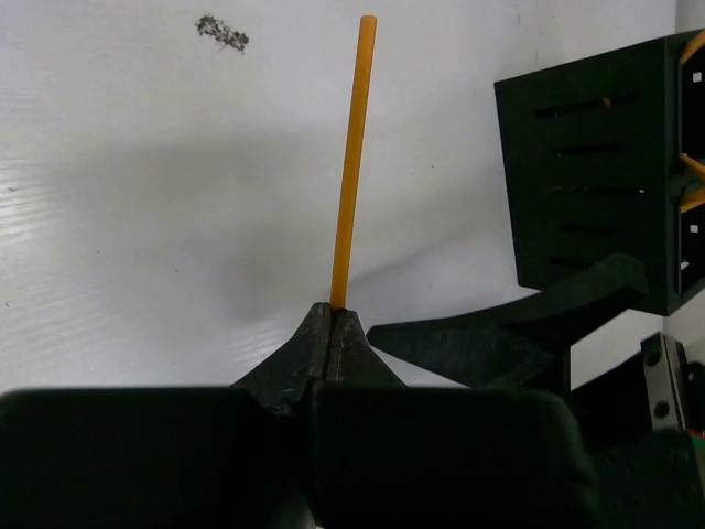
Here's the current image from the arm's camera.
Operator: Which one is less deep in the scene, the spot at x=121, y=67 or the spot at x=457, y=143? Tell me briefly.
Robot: the spot at x=121, y=67
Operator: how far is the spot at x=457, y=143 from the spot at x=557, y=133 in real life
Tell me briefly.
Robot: 7.5 cm or so.
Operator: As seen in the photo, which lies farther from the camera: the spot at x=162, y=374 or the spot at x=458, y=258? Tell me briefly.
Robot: The spot at x=458, y=258 is further away.
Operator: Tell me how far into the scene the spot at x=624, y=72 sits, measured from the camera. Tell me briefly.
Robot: Depth: 27.9 cm.
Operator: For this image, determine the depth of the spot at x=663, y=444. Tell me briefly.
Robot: 12.8 cm or so.
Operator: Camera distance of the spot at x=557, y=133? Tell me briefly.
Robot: The camera is 33.1 cm from the spot at x=557, y=133.
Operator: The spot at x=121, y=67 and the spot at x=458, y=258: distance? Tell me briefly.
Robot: Approximately 27.3 cm.
